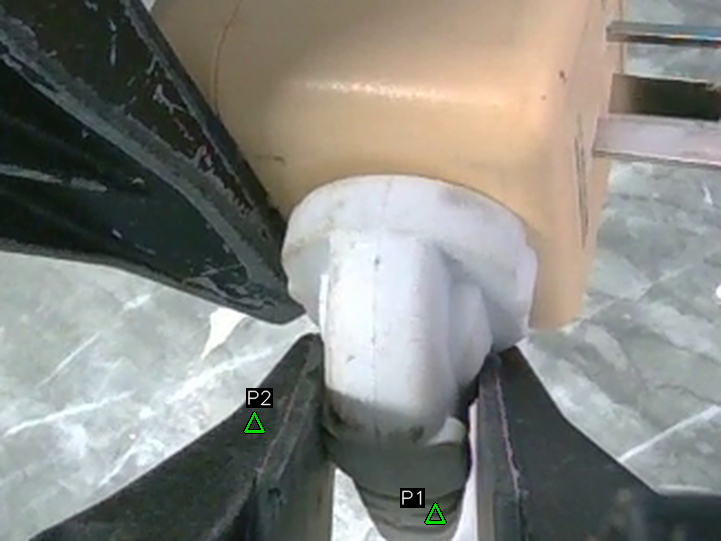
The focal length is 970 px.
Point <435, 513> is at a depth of 13.2 cm.
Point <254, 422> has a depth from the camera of 10.8 cm.
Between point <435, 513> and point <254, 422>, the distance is 3.6 cm.
